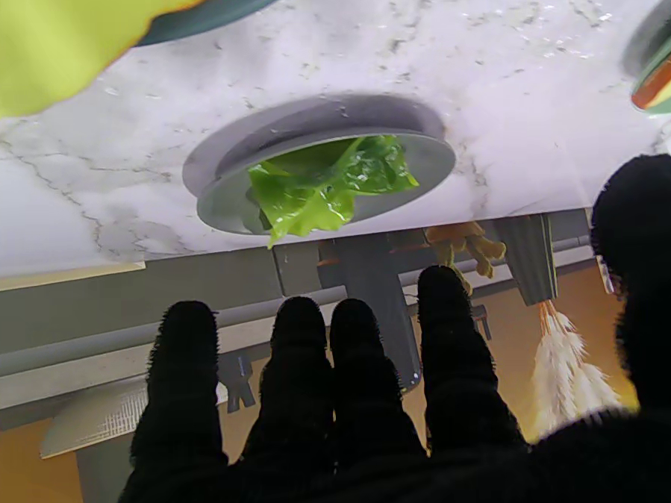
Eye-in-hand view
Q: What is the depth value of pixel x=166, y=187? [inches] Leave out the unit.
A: 10.4
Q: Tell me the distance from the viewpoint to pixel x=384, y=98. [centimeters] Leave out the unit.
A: 21.7
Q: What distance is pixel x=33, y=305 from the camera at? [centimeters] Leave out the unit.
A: 40.0
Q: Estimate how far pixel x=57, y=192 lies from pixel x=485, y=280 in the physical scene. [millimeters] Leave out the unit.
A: 581
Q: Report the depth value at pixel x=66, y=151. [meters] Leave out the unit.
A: 0.204
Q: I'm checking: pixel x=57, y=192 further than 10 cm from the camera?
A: Yes
